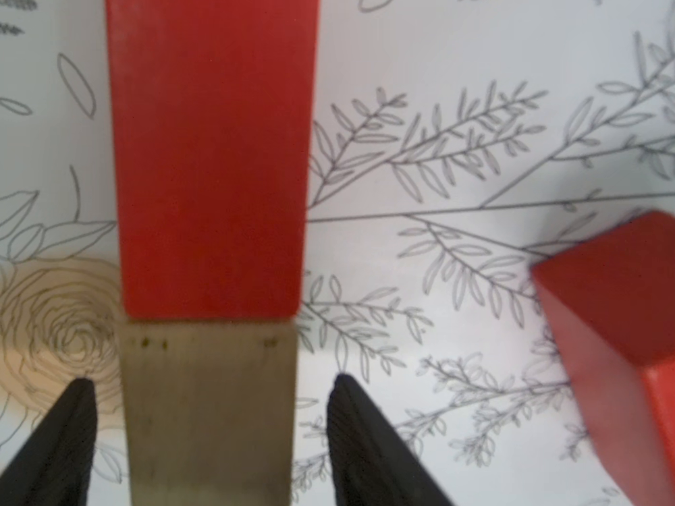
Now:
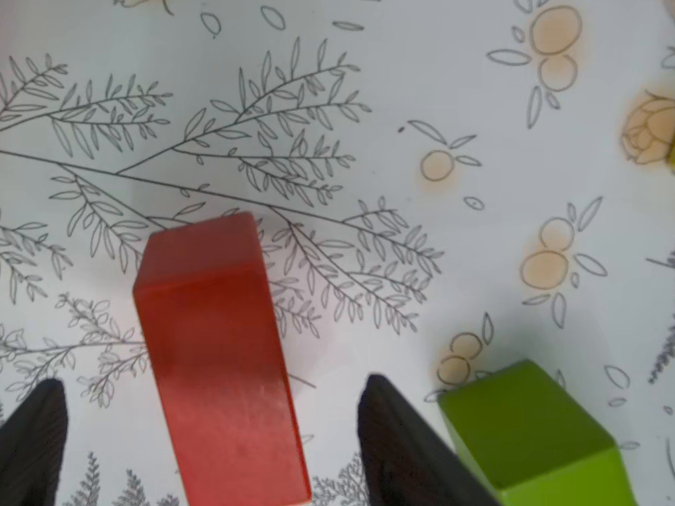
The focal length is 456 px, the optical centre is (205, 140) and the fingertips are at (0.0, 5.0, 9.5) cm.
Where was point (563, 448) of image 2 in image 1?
out of view
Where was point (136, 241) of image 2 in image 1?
[511, 278]
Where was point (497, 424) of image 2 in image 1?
out of view
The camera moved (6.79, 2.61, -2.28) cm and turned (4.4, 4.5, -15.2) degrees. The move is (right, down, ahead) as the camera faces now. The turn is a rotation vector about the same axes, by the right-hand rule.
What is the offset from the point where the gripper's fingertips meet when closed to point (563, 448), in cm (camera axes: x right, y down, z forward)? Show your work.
Same point in image 1: out of view, so can't triangulate
Estimated depth ≈ 10.9 cm
Right of the camera ≈ 8.6 cm
Down from the camera ≈ 6.9 cm
From the fingertips = (right, down, depth) - fingertips = (8.6, 6.9, 10.9) - (0.0, 5.0, 9.5) = (8.6, 1.9, 1.4) cm
Is that point where the fingertips would close? no
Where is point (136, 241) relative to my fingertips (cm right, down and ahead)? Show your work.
Same point in image 1: (511, 278)
Lens distortion: small
Corrected for the turn = (511, 278) rotated by (-4.4, -4.5, 15.2) degrees = (421, 380)
Shift in x = 421 - 136 = 285 px
Pixels from centre = 421 - 205 = 216 px
Depth = (focal length * move right - pixels from centre * move ahead) / shift = (456 * 6.79 - 216 * (-2.28)) / 285 = (3096.24 - (-492.48)) / 285 = 3588.72 / 285 = 12.6 cm
Right of the camera ≈ -1.9 cm
Down from the camera ≈ 2.6 cm
From the fingertips = (right, down, depth) - fingertips = (-1.9, 2.6, 12.6) - (0.0, 5.0, 9.5) = (-1.9, -2.4, 3.1) cm
Is that point where the fingertips would close? no
